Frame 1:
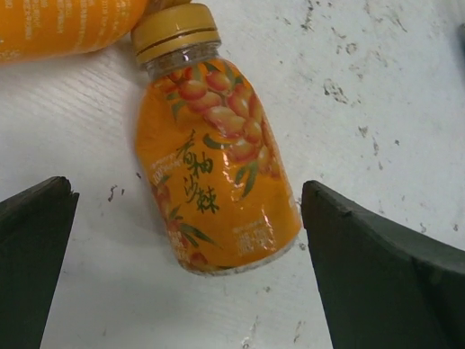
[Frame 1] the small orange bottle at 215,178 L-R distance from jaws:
right by 12 mm
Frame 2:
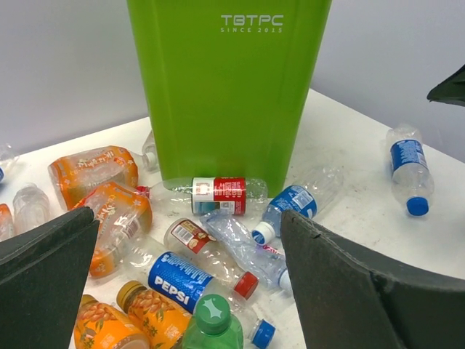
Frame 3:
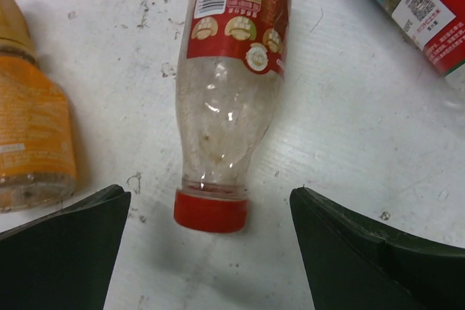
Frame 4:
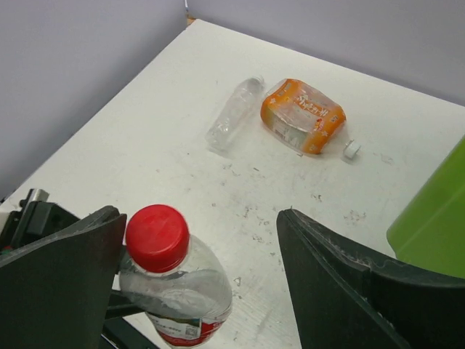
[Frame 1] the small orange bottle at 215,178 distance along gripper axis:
6 mm
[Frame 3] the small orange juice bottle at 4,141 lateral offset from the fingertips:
left by 108 mm
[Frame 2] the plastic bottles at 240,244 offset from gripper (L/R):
right by 67 mm
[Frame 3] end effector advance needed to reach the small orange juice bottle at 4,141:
20 mm
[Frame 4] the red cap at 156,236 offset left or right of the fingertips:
left by 20 mm
